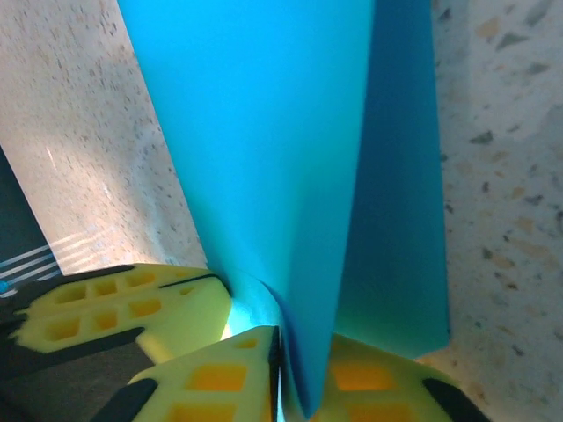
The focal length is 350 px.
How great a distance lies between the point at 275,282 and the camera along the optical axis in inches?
4.17

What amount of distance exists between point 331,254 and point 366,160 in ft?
0.087

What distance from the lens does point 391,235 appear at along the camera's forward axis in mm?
69

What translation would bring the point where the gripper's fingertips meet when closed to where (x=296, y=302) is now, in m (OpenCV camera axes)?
(0.002, -0.009, 0.005)

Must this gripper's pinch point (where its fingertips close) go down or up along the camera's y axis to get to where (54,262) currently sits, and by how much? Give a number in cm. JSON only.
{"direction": "down", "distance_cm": 5.2}

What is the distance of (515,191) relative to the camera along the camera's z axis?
0.051 m

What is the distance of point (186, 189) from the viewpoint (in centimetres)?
12.8

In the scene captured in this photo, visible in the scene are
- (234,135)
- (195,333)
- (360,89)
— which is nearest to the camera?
(360,89)

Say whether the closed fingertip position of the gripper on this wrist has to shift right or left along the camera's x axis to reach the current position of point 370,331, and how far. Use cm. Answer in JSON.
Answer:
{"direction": "right", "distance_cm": 2.0}

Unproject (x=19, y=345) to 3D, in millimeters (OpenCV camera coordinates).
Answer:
(-74, 37, 96)

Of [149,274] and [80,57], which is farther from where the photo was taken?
[80,57]

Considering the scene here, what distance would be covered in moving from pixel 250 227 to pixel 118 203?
4.96 inches

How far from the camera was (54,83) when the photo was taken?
195 millimetres

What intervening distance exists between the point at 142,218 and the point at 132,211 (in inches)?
0.42

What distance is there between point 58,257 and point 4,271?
0.329ft

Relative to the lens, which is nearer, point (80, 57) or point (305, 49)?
point (305, 49)

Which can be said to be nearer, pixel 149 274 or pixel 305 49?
pixel 305 49

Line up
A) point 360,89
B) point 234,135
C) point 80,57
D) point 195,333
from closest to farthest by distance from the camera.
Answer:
1. point 360,89
2. point 234,135
3. point 195,333
4. point 80,57

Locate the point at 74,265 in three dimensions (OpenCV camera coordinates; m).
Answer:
(-0.280, 0.069, 0.459)

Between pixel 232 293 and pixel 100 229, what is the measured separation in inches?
6.72

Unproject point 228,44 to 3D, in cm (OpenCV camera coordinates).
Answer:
(-1.3, -4.1, 8.2)

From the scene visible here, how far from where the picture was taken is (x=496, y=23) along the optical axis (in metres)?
0.045

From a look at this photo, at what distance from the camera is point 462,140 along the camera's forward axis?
0.176 ft

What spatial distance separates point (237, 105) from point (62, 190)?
0.947 ft

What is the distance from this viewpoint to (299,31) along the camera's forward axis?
0.217 feet

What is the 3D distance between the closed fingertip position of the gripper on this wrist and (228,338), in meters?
0.020

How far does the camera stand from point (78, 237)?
34.2 centimetres
